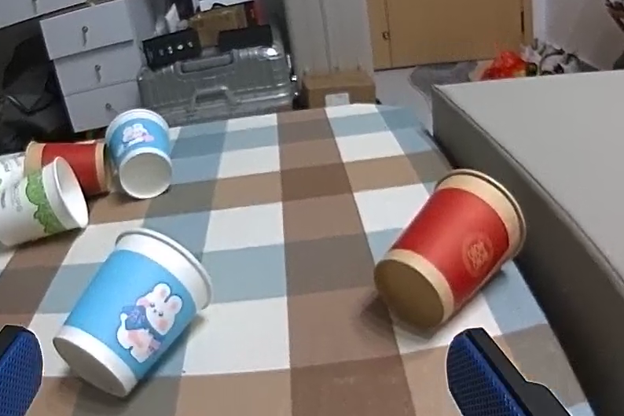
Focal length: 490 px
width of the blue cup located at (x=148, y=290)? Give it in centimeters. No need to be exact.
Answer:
Approximately 6 centimeters.
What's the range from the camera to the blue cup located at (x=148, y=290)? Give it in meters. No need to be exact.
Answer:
I'd estimate 0.26 meters.
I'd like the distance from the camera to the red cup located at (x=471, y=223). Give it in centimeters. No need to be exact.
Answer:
26 centimeters.
